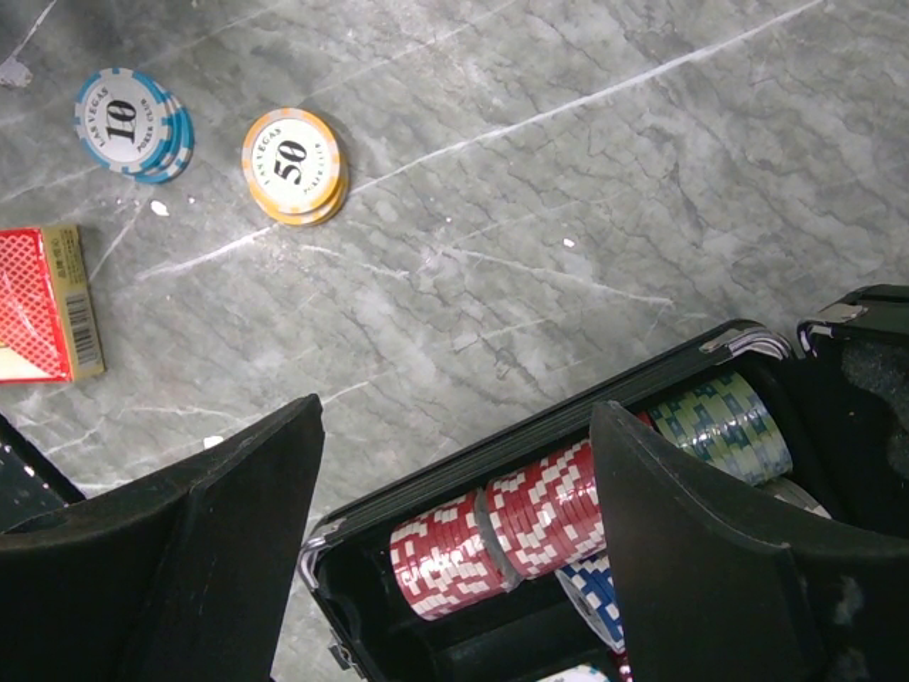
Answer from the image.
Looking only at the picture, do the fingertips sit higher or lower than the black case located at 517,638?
higher

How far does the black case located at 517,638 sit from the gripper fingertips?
6.7 in

